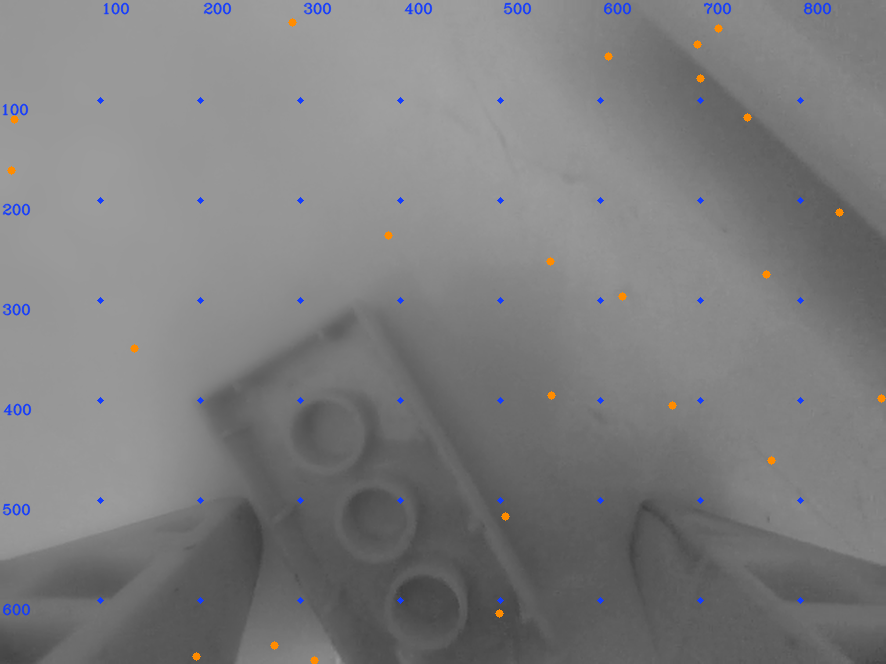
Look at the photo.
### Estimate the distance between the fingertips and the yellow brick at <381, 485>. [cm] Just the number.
1.6

